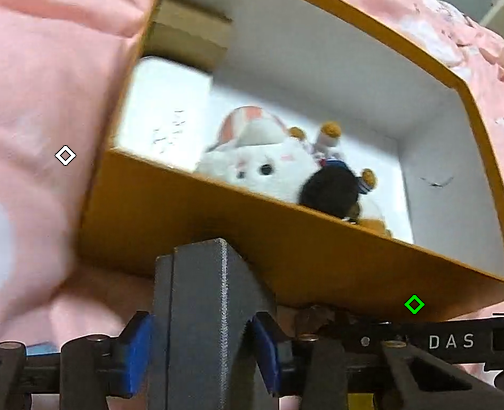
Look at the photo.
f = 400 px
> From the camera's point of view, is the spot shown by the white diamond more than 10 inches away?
No
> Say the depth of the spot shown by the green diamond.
8.9 inches from the camera.
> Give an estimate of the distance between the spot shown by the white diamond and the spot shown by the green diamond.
approx 8.4 inches
